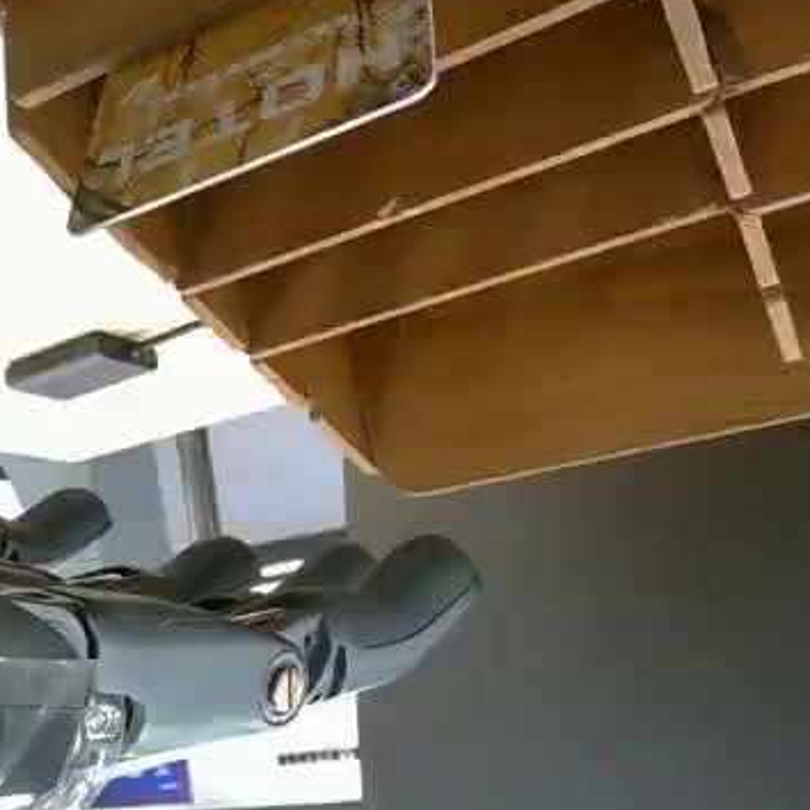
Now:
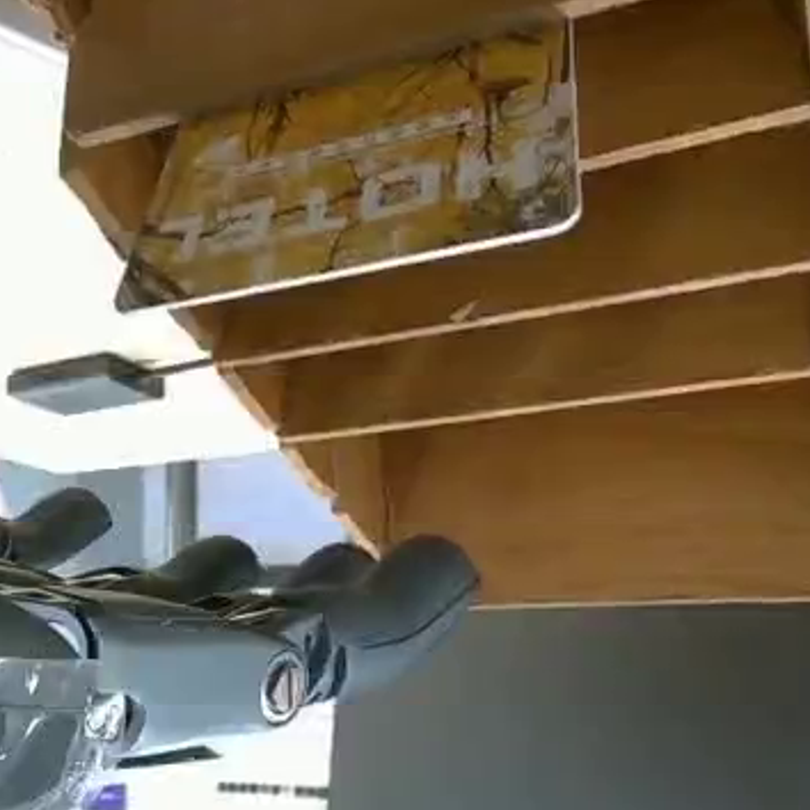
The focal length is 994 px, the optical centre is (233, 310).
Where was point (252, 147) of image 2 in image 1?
[170, 80]
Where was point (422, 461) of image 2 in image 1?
[388, 365]
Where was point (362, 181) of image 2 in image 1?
[262, 89]
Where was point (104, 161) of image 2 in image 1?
[46, 116]
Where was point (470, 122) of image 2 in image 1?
[346, 25]
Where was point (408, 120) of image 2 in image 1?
[296, 33]
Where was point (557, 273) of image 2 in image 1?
[466, 162]
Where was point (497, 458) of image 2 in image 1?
[456, 352]
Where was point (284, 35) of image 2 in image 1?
out of view
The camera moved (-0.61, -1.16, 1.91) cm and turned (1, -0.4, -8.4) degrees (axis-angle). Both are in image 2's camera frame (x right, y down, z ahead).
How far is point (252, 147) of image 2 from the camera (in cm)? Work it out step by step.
Match in image 1: (170, 80)
Lens distortion: small
Without the rotation = (170, 80) rotated by (-1, 0.4, 8.4) degrees = (210, 92)
Shift in y = 92 - 147 = -55 px
Pixels from centre = 92 - 310 = -218 px
Depth = (focal length * move down - pixels from centre * move ahead) / shift = (994 * (-1.16) - (-218) * 1.91) / (-55) = (-1153.04 - (-416.38)) / (-55) = -736.66 / (-55) = 13.4 cm
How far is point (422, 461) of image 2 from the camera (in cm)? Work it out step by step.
Match in image 1: (388, 365)
Lens distortion: small
Without the rotation = (388, 365) rotated by (-1, 0.4, 8.4) degrees = (384, 405)
Shift in y = 405 - 461 = -56 px
Pixels from centre = 405 - 310 = 95 px
Depth = (focal length * move down - pixels from centre * move ahead) / shift = (994 * (-1.16) - 95 * 1.91) / (-56) = (-1153.04 - 181.45) / (-56) = -1334.49 / (-56) = 23.8 cm
